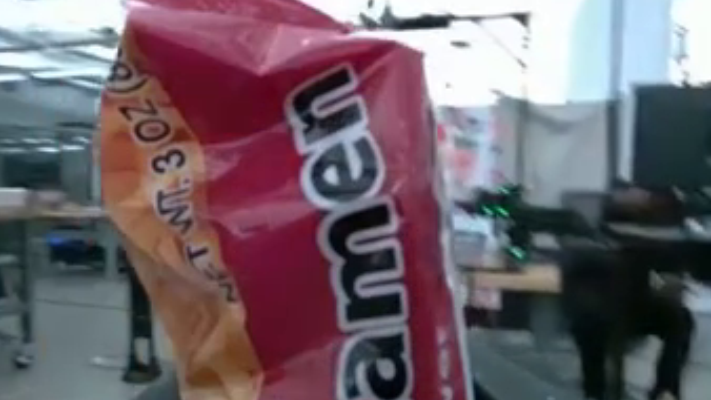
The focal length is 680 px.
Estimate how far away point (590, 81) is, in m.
3.764
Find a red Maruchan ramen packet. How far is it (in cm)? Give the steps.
Position in the image: (274, 201)
Edges: (155, 310), (451, 268)
Apparent size = sqrt((451 - 155)^2 + (310 - 268)^2) = 299 px
True size ≈ 3.2 cm
Distance from the camera = focal length * true size / apparent size = 680 * 3.2 / 299 = 7.3 cm
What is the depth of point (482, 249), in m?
2.496
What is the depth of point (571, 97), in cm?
379.7
